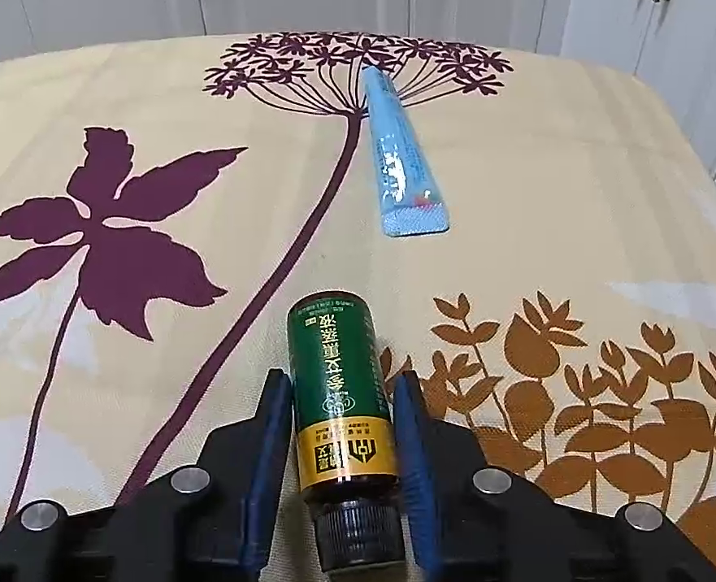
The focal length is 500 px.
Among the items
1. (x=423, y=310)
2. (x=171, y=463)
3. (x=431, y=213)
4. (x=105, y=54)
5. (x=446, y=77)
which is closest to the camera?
(x=171, y=463)

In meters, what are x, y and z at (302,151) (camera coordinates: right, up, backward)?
(-0.024, 0.060, -0.208)

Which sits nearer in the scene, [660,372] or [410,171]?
[660,372]

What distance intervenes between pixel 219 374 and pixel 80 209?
0.356 ft

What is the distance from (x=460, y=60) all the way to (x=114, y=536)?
27.5 cm

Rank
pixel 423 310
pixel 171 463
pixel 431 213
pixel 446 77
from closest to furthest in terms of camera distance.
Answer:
1. pixel 171 463
2. pixel 423 310
3. pixel 431 213
4. pixel 446 77

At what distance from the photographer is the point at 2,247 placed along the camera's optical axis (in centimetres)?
17.6

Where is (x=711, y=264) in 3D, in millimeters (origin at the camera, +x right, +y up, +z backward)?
(141, 8, -163)

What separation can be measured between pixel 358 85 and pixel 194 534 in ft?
0.740

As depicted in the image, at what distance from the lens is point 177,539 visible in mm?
65

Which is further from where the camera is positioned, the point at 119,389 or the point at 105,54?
the point at 105,54

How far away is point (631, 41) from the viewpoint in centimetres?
68.2

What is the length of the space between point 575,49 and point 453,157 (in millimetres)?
934

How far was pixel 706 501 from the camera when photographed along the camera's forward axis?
110 millimetres

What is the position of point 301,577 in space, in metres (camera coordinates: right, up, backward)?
(-0.013, -0.070, -0.107)

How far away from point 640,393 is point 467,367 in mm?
55

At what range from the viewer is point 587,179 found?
194mm

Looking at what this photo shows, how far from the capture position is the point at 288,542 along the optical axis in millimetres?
112

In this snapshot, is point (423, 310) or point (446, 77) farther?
point (446, 77)

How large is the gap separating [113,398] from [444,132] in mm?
173

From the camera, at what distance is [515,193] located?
0.619 ft

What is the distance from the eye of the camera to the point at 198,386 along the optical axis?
14.0 cm

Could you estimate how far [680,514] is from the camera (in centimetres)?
10.9
